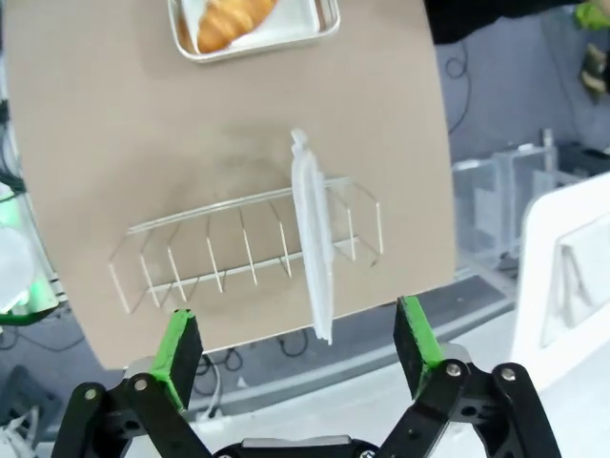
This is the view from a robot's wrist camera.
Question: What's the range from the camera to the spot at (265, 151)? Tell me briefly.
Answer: Maybe 423 millimetres.

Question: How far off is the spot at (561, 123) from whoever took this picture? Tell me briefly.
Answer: Around 1537 millimetres.

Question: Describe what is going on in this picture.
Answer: A gripper with two black and green fingers is seen above a tan tabletop. On the table are a wire rack with a thin white item standing in it and a metal tray with a croissant. Around the table are a grey floor, some cables and clear containers.

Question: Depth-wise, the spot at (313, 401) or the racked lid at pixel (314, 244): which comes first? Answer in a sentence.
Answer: The racked lid at pixel (314, 244) is nearer the lens.

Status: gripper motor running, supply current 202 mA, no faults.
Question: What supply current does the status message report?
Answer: 202 mA

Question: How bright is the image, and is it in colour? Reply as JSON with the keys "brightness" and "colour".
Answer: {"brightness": "bright", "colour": true}

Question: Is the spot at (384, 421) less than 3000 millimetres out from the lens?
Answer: Yes.

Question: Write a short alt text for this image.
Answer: A gripper's view of a tan table with a wire rack and a pastry on a tray.

